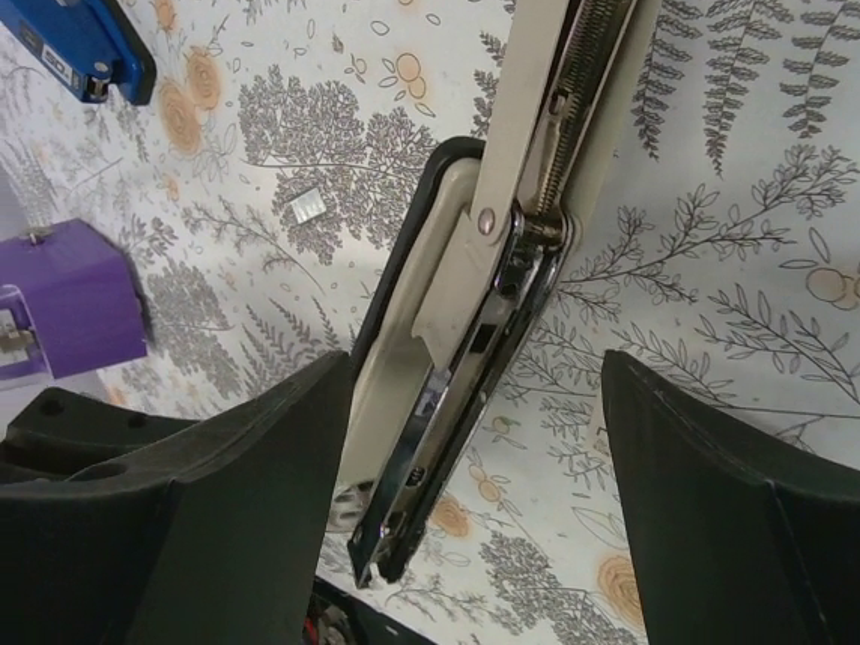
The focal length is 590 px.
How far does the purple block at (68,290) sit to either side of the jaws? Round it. Left: 29 cm.
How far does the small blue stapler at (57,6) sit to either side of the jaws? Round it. Left: 22 cm.
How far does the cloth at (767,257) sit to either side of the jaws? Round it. Right: 8 cm.
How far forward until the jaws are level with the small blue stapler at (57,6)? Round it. 22 cm.
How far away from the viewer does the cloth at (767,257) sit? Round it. 16 cm.
